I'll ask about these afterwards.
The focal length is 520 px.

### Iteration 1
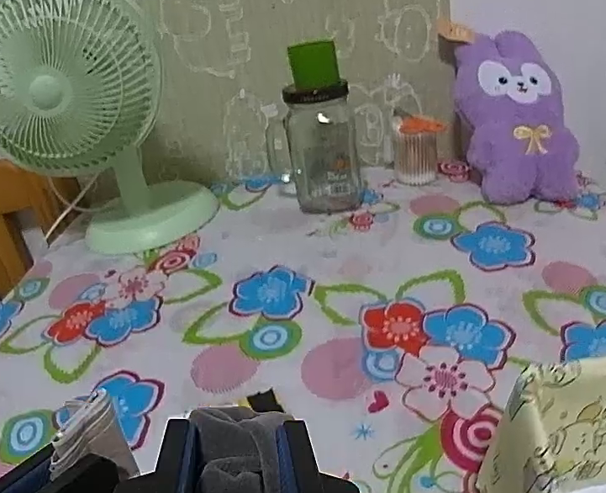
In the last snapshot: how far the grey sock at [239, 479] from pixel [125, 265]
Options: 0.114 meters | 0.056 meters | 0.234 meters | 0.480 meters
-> 0.480 meters
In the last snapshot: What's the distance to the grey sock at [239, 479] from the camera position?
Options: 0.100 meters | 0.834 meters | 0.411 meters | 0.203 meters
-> 0.100 meters

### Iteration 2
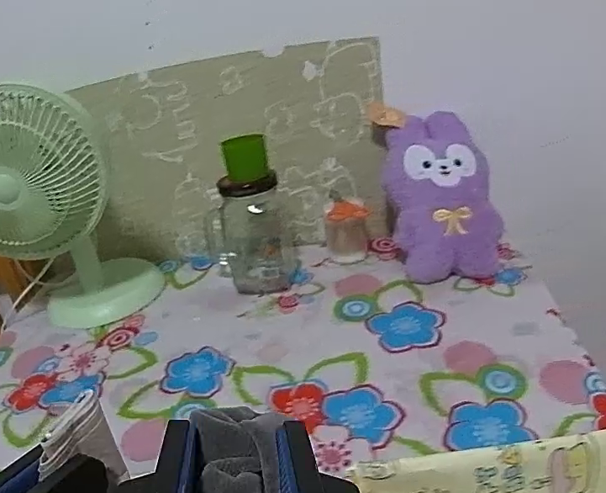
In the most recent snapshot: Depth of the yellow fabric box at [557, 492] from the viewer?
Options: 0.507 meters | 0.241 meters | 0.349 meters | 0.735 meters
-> 0.241 meters
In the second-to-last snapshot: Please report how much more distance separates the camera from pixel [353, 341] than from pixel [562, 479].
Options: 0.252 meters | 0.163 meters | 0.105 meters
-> 0.163 meters
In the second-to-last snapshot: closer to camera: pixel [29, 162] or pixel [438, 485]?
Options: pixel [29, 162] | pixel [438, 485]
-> pixel [438, 485]
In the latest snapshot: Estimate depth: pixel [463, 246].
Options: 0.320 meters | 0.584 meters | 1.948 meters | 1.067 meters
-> 0.584 meters
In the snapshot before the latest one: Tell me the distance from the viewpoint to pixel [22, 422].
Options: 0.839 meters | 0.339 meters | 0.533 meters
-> 0.339 meters
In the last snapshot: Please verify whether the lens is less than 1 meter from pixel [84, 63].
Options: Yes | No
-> Yes
